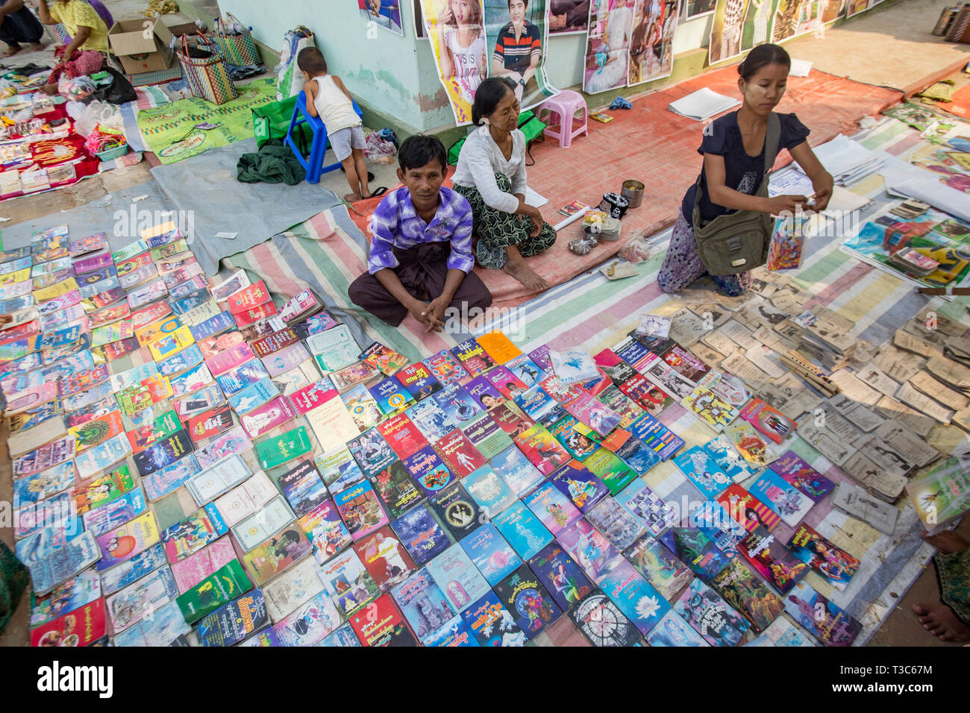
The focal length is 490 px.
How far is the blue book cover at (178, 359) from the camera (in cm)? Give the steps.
Opposite edges: (160, 372), (200, 351)
Actual size: about 26.0 cm
Apparent size = sqrt((200 - 160)^2 + (372 - 351)^2) = 45 px
Depth = focal length * actual size / apparent size = 490 * 26.0 / 45 = 283.1 cm
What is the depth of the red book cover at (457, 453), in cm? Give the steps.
Opposite edges: (443, 436), (474, 470)
Actual size: about 22.0 cm
Apparent size = sqrt((474 - 443)^2 + (470 - 436)^2) = 46 px
Depth = focal length * actual size / apparent size = 490 * 22.0 / 46 = 234.3 cm
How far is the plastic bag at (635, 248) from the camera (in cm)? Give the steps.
Opposite edges: (644, 237), (628, 261)
Actual size: about 20.0 cm
Apparent size = sqrt((644 - 628)^2 + (261 - 237)^2) = 29 px
Depth = focal length * actual size / apparent size = 490 * 20.0 / 29 = 337.9 cm
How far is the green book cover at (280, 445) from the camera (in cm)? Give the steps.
Opposite edges: (259, 458), (309, 438)
Actual size: about 26.1 cm
Apparent size = sqrt((309 - 259)^2 + (458 - 438)^2) = 54 px
Depth = focal length * actual size / apparent size = 490 * 26.1 / 54 = 236.8 cm
